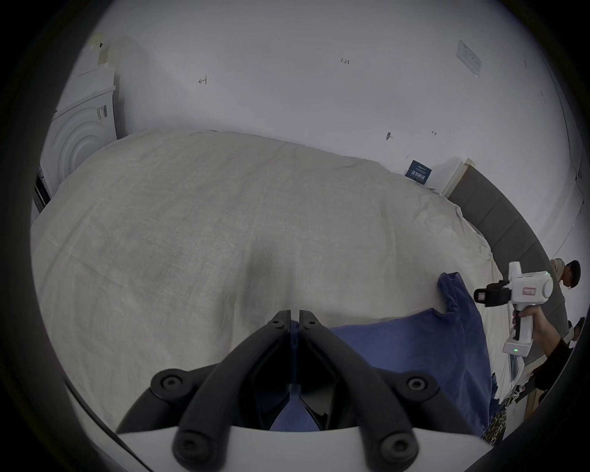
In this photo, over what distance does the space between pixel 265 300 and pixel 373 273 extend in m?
0.203

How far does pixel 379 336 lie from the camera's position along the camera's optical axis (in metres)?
0.211

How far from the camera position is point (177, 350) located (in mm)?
151

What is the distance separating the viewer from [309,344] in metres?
0.076

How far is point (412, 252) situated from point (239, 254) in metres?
0.398

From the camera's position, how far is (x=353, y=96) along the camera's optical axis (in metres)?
0.610

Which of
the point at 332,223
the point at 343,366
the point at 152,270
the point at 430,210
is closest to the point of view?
the point at 343,366

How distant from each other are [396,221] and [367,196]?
0.121m

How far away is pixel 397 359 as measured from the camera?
0.616 feet

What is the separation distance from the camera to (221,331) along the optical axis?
0.185 metres

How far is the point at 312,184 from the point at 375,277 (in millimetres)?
302

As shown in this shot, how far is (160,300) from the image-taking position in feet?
0.600

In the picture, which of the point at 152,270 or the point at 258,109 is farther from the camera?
the point at 258,109

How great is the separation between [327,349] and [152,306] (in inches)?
9.46

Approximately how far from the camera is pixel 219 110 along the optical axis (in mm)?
664

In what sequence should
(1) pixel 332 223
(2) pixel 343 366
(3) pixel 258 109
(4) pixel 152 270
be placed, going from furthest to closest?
(3) pixel 258 109 > (1) pixel 332 223 > (4) pixel 152 270 > (2) pixel 343 366

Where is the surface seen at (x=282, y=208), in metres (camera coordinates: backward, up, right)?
(-0.367, 0.060, -0.029)

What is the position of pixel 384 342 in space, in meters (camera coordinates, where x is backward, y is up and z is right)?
(-0.205, -0.157, 0.132)

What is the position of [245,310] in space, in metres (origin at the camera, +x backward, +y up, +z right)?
(-0.210, -0.098, -0.066)

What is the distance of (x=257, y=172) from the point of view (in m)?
0.452

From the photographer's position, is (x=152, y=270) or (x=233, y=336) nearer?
(x=233, y=336)

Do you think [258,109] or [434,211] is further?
[258,109]

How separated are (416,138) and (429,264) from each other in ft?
2.572
